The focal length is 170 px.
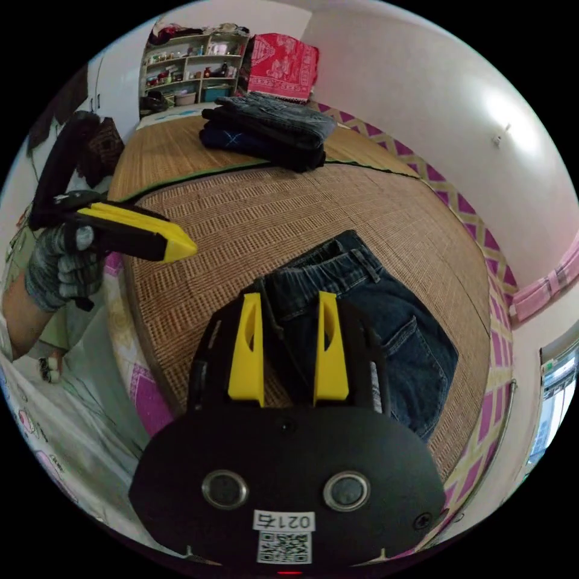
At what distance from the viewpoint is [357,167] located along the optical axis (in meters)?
0.544

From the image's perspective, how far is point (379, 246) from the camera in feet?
1.054

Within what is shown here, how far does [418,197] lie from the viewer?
2.261 ft

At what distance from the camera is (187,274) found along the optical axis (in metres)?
0.194

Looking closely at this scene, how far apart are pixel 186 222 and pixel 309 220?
214 millimetres

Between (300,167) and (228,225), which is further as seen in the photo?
(300,167)

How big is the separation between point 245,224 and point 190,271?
0.114 metres

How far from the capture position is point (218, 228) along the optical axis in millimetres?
236

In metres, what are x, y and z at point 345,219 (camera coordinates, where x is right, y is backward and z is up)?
(0.116, -0.330, 0.155)

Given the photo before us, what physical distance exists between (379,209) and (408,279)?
0.232 m

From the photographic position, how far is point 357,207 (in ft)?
1.221

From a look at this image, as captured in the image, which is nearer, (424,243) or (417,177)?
(424,243)

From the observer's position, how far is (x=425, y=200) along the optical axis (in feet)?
2.394

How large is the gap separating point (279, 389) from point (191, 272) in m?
0.177

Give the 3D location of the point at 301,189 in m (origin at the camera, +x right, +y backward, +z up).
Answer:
(0.024, -0.341, 0.232)

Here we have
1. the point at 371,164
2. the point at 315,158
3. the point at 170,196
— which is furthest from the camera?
the point at 371,164

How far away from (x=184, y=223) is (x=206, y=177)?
0.480 feet

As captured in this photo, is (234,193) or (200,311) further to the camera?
(234,193)

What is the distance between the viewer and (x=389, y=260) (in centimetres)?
31.1

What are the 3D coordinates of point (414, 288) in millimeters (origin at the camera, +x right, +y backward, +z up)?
(257, -299, 10)

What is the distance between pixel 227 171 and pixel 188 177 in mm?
88

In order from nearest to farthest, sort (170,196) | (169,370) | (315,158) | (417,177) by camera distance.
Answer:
(169,370) → (170,196) → (315,158) → (417,177)

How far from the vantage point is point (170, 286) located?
7.12 inches
